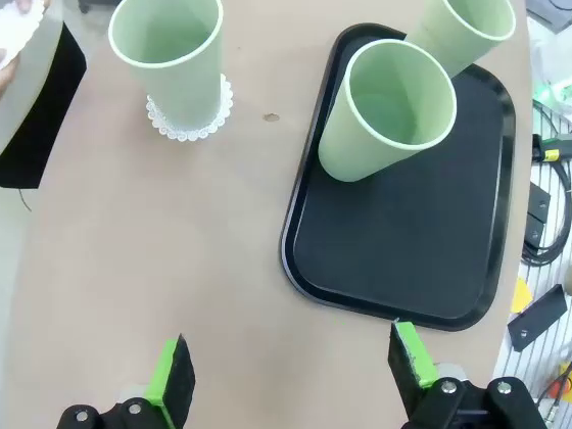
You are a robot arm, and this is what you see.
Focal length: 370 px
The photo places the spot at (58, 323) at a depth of 343 mm.
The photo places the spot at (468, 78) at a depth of 433 mm.
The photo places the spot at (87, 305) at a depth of 350 mm.
